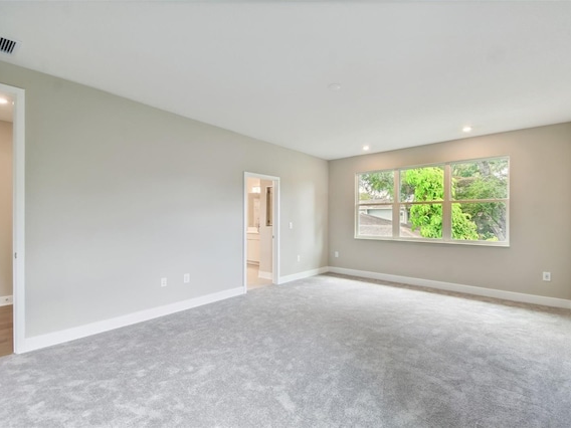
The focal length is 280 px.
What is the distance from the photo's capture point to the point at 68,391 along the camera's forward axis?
7.01 feet

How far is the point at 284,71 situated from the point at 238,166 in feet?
7.62

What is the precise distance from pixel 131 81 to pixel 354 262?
17.3ft

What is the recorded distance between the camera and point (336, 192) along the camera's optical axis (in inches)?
265

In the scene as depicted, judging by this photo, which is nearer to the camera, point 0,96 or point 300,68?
point 300,68

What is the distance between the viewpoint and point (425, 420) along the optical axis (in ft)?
5.73

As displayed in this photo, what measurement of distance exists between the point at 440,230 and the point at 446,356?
10.3ft

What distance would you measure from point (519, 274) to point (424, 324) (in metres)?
2.27

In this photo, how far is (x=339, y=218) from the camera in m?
6.70

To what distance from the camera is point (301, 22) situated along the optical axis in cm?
205

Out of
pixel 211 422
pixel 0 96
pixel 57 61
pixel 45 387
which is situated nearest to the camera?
pixel 211 422

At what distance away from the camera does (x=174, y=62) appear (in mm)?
2656

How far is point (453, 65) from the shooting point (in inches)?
100

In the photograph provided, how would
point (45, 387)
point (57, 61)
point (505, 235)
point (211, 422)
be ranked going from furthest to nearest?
point (505, 235)
point (57, 61)
point (45, 387)
point (211, 422)

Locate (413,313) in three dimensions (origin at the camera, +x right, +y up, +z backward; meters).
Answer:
(1.74, -1.35, -3.73)

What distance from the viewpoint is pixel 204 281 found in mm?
4316

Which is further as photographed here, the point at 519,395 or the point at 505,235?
the point at 505,235

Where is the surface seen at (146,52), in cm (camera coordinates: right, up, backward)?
(-121, 141, -250)

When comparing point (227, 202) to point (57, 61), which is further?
point (227, 202)

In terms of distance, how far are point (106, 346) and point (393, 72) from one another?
12.9ft

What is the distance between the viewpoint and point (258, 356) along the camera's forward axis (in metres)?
2.63

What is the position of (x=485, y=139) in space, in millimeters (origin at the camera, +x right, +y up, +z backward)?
(3428, 1284, -4682)

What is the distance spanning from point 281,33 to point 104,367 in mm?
3126
